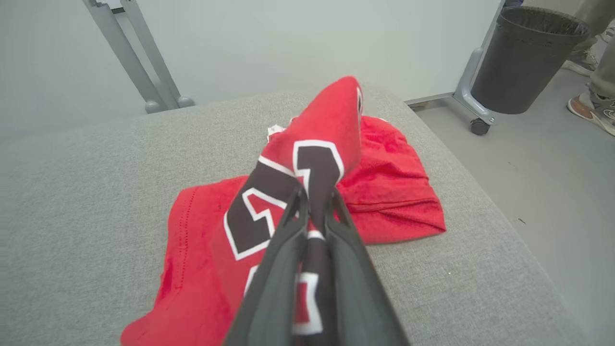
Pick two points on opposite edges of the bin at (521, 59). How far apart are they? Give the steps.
Actual size ≈ 24.3 cm
Edges: (488, 47), (556, 72)
Size in the image = sqrt((556 - 488)^2 + (72 - 47)^2) = 72 px
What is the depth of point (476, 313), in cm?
18.0
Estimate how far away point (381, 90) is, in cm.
42.0
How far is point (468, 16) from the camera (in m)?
0.679
